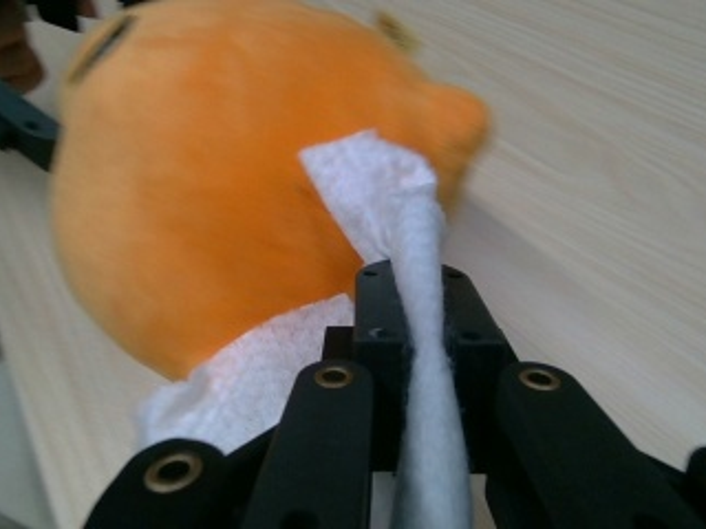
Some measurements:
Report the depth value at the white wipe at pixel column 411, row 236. Roughly 3.8 in.
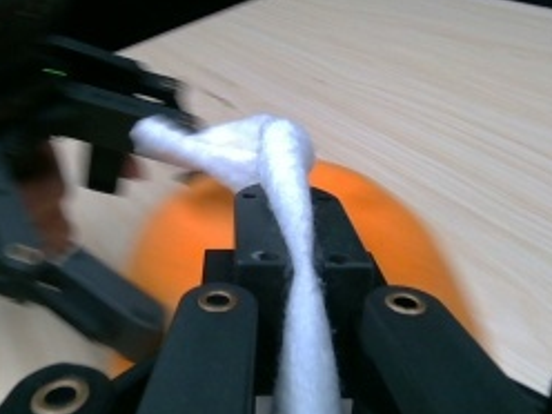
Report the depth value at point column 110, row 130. Roughly 6.7 in.
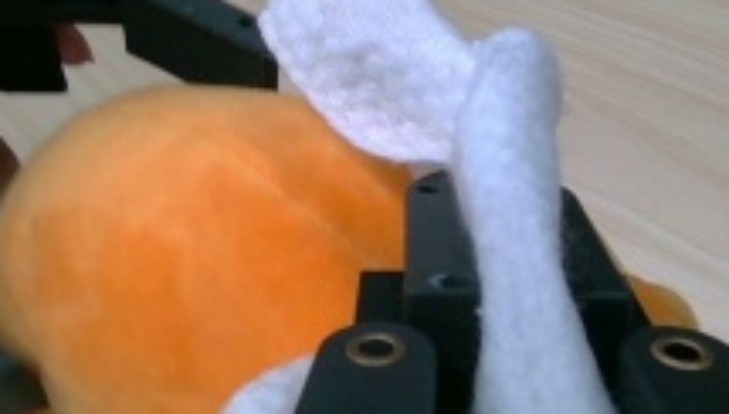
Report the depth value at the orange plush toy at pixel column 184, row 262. Roughly 3.9 in.
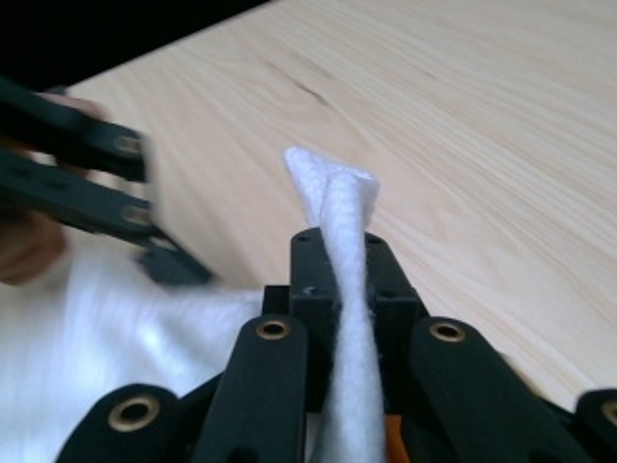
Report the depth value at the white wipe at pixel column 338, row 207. Roughly 3.9 in.
